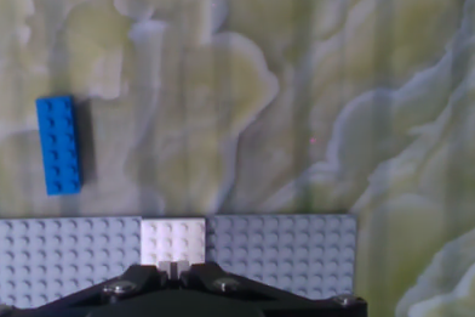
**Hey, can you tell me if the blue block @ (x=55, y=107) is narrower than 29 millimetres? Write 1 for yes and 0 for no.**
1

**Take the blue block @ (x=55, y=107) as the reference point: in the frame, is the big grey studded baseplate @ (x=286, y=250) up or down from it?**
down

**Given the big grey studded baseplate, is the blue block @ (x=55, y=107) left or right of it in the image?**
left

